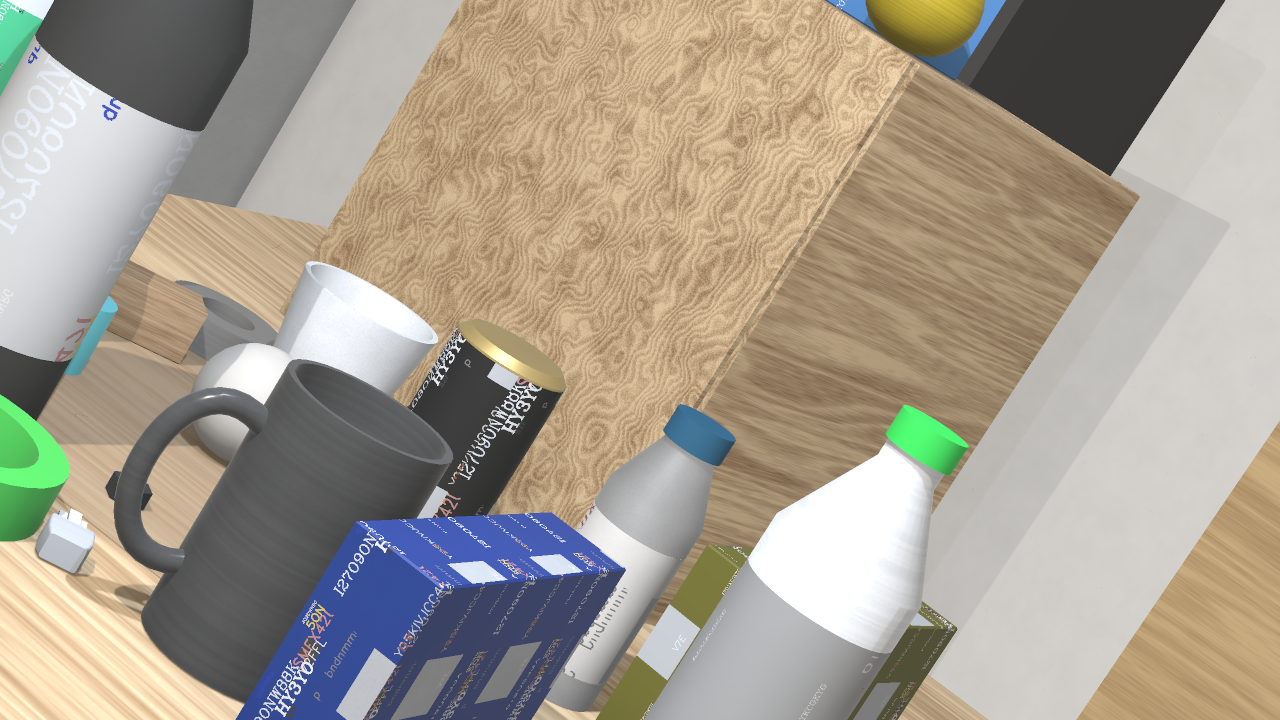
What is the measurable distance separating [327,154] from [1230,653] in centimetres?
253.7

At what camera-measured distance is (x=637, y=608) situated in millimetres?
1103

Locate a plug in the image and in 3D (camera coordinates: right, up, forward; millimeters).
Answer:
(65, 540), at (-214, -67, 927)

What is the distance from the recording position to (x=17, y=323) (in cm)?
98.8

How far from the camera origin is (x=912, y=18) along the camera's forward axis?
1.283 metres

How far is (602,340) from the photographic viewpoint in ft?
4.240

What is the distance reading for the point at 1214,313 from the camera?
138.68 inches

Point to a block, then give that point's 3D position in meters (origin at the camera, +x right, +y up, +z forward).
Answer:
(156, 312), at (-0.240, 0.024, 1.236)

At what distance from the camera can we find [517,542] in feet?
3.098

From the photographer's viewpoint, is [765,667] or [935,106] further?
[935,106]

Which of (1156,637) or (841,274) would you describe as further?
(1156,637)

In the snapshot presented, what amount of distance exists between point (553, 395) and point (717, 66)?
30.6 centimetres

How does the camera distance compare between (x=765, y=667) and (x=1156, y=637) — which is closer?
(x=765, y=667)

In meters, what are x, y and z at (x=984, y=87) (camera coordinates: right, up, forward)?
(0.303, 0.239, 2.189)

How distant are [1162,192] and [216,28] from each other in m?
2.797

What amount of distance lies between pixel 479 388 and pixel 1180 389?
8.644 feet

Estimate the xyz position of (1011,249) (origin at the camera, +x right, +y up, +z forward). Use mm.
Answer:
(198, 59, 1327)

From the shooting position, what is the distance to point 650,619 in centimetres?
130.4

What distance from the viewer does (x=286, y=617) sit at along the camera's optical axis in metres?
0.906
